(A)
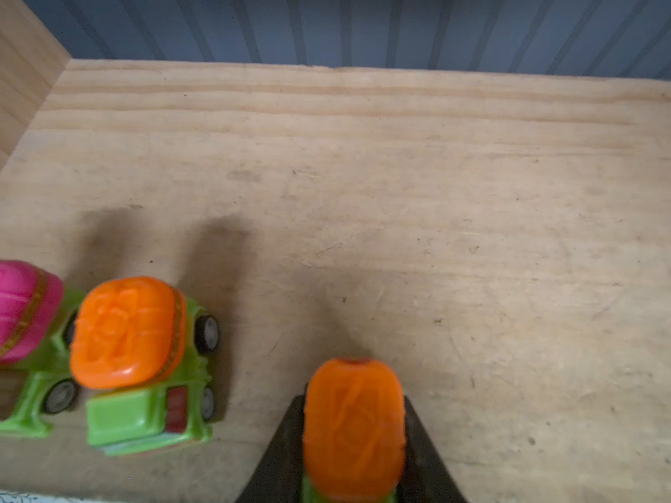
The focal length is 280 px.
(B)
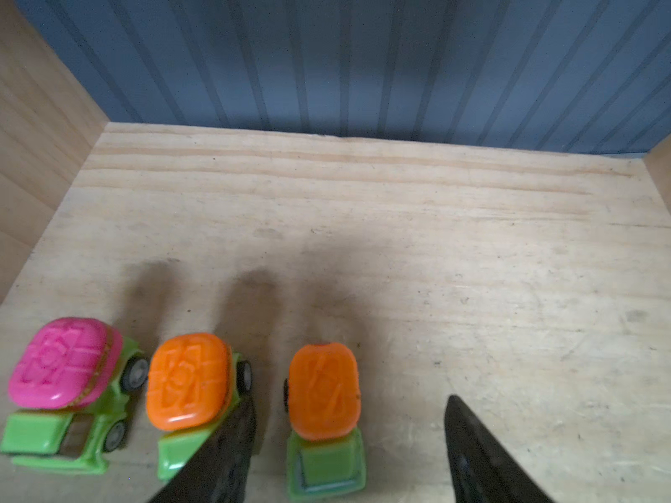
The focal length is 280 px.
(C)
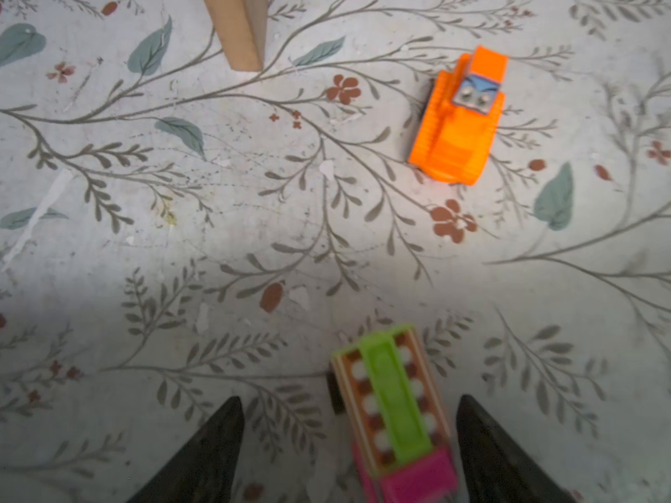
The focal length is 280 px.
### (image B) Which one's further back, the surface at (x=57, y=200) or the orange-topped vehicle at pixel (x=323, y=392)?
The surface at (x=57, y=200).

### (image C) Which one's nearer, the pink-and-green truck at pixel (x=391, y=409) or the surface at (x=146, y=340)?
The pink-and-green truck at pixel (x=391, y=409).

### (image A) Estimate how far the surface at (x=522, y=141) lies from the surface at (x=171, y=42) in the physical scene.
Approx. 0.388 metres.

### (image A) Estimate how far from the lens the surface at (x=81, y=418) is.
Approx. 0.108 metres.

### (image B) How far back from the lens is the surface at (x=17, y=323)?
Approx. 0.146 metres.

